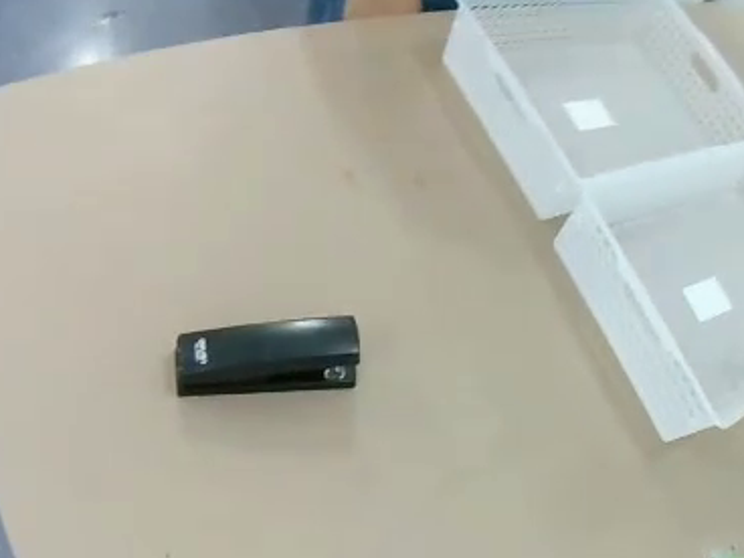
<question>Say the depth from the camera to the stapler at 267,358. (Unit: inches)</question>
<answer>I'd estimate 17.0 inches.</answer>
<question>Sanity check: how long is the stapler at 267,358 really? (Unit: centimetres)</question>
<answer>Around 11.4 centimetres long.</answer>
